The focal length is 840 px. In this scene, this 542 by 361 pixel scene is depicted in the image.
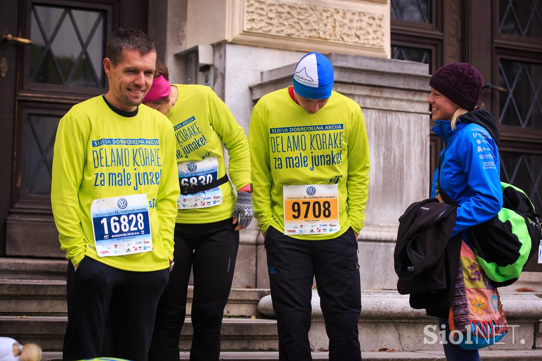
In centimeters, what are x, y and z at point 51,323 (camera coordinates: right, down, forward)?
(-144, 94, 549)

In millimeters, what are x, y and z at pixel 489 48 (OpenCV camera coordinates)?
(2367, -1422, 9039)

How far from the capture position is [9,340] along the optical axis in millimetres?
2680

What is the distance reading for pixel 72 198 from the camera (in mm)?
3795

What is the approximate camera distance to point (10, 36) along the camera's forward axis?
734 centimetres

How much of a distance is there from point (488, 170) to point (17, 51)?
478cm

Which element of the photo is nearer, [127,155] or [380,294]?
[127,155]

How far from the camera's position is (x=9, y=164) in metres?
7.37

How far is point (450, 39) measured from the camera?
29.3 feet

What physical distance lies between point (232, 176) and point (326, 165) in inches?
21.8

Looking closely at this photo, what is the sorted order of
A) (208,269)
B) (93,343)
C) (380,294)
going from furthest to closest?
(380,294)
(208,269)
(93,343)

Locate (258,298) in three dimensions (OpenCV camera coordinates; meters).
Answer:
(-0.10, 0.91, 6.45)

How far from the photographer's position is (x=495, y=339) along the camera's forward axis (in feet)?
13.8

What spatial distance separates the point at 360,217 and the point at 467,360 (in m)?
1.07

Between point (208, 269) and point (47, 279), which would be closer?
point (208, 269)

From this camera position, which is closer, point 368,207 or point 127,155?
point 127,155

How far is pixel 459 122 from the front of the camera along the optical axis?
14.4 feet

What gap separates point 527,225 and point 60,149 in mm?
2373

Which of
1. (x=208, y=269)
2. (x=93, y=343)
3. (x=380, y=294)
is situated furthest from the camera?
(x=380, y=294)

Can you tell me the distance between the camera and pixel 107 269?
3.79 meters

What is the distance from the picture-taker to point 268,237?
4836 mm

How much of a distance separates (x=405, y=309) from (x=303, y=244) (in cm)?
175

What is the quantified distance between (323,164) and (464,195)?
0.85 metres
